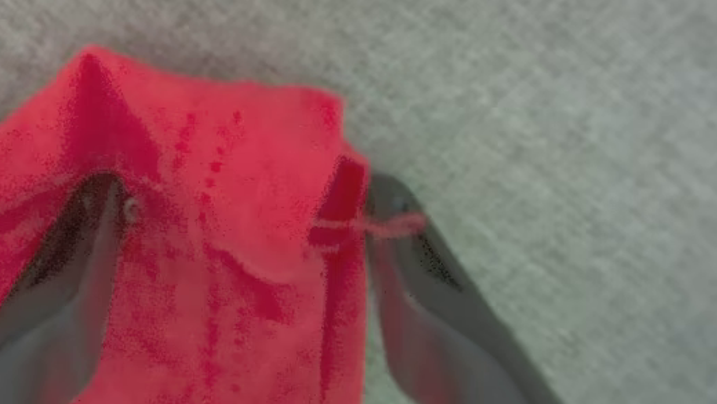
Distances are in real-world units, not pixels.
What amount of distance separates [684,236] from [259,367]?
6.8 cm

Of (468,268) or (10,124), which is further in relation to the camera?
(468,268)

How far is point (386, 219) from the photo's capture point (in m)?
0.095

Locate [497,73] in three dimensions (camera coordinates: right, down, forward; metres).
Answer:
(0.019, -0.018, 0.097)

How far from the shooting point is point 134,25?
0.270 feet

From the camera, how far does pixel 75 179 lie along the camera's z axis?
0.290ft

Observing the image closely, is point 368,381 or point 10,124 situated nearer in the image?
point 10,124

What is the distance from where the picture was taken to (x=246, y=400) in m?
0.107

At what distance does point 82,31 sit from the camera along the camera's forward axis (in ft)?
0.265

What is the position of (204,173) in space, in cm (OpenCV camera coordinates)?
(-2.0, -0.4, 8.4)

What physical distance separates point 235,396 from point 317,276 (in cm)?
2.4

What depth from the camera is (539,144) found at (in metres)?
0.102

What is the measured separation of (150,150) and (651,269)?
0.079m

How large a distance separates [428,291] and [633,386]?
5.7cm

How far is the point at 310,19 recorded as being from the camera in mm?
88

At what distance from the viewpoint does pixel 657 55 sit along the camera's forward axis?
0.335ft

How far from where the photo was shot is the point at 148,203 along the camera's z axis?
9.2cm

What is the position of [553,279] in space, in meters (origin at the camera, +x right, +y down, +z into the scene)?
(0.029, 0.011, 0.111)

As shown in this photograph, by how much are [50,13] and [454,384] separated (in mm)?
65

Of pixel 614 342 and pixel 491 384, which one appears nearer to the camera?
pixel 491 384

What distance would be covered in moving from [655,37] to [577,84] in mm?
13
